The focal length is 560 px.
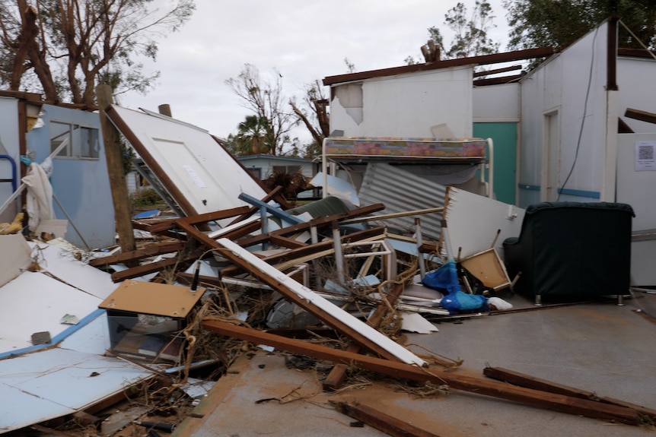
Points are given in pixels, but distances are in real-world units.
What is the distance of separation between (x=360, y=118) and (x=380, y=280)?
3870 millimetres

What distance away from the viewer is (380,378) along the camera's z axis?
12.5 ft

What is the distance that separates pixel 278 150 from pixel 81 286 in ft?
96.0

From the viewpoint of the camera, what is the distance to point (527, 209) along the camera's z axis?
6.00 metres

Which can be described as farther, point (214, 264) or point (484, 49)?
point (484, 49)

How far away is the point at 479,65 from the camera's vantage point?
27.9 ft

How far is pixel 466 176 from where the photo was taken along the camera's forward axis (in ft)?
26.8

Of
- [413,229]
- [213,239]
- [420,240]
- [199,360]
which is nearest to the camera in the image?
[199,360]

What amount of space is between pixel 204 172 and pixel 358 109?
288 centimetres

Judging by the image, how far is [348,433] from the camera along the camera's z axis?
3.07 metres

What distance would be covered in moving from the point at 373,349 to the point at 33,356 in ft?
8.76

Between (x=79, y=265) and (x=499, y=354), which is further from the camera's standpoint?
(x=79, y=265)

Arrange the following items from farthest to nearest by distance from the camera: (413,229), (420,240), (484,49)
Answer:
(484,49), (413,229), (420,240)

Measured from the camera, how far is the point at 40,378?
386 centimetres

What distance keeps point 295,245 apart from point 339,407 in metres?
2.72

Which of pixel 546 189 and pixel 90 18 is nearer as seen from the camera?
pixel 546 189

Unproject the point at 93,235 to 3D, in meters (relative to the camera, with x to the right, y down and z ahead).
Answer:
(-4.25, 0.32, 10.24)

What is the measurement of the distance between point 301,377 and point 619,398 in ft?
6.62

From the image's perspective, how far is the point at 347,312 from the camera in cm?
461

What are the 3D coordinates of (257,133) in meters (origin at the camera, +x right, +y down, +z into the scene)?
(-3.90, -4.73, 31.28)

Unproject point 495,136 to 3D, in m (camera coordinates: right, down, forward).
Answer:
(3.05, -1.49, 10.25)

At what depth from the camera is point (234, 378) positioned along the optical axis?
3.89m

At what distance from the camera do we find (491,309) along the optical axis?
5699mm
